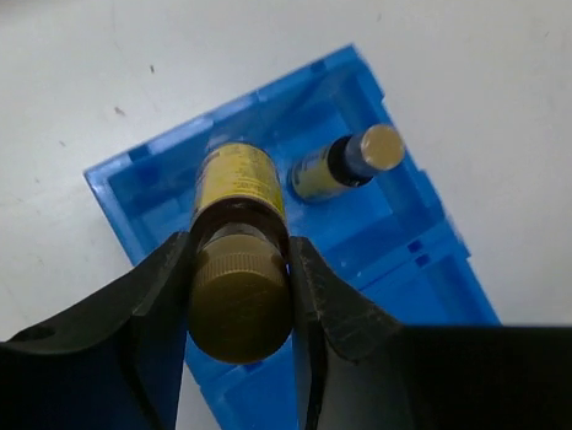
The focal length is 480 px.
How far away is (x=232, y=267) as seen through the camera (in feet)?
0.379

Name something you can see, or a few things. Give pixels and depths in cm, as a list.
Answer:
- bottle [237,262]: 11.7 cm

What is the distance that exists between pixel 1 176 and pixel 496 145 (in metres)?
0.457

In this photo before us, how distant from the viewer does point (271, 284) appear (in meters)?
0.116

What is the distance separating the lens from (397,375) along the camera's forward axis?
4.2 centimetres

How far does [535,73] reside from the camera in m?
0.504

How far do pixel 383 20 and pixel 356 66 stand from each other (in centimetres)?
12.9

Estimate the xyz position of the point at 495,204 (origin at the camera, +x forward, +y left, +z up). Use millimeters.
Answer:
(483, -204, 11)

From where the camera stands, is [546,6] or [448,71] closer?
[448,71]

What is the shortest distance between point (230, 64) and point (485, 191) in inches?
10.83

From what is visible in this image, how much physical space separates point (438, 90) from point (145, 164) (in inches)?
12.11

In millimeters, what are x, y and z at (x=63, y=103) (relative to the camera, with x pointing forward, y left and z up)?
(395, 190, 94)

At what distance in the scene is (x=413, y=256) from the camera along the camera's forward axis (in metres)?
0.339

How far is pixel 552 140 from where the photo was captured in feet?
1.650

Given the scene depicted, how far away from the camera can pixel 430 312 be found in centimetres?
45.7

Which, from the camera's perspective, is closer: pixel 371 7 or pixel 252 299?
pixel 252 299

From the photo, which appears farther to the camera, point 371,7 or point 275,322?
point 371,7

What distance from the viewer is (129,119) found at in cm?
40.8
